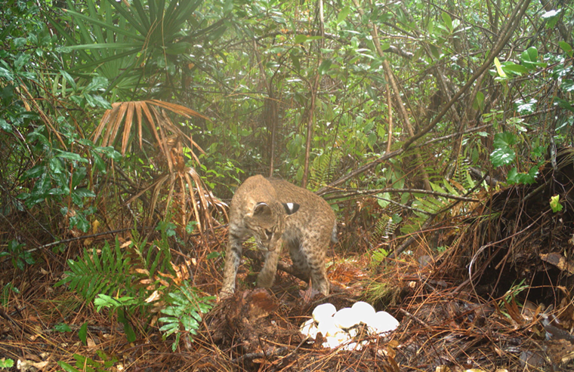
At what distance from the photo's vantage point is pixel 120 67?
14.6 ft

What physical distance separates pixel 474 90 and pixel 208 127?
11.7ft

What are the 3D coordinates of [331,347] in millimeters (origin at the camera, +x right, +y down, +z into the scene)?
(312, 1121, 3025)

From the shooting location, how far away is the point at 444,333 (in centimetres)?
305

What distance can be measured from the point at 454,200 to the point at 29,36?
4361 mm

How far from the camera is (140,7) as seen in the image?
4.07m

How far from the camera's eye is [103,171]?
3002mm

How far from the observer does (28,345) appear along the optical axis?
3.07 m

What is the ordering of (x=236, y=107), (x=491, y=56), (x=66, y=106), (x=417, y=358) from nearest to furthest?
1. (x=417, y=358)
2. (x=66, y=106)
3. (x=491, y=56)
4. (x=236, y=107)

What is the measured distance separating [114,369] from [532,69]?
11.6 feet

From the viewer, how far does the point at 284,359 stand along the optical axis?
9.40ft

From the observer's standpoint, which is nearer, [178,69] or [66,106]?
[66,106]

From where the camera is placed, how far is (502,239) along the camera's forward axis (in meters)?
3.39

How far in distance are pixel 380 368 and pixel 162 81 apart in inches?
162

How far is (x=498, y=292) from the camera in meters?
3.42

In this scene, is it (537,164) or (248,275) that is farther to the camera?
(248,275)

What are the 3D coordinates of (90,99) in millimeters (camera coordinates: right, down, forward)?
(-1372, -601, 3043)

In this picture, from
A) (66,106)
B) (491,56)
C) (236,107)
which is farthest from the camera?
(236,107)

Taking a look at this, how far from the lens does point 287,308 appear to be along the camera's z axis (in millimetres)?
3795

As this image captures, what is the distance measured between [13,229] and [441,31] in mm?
4762

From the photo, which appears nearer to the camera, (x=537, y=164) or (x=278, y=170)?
(x=537, y=164)

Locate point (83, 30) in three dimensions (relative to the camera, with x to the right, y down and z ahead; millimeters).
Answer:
(-1874, -1432, 4016)

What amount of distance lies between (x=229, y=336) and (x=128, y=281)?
0.83 m
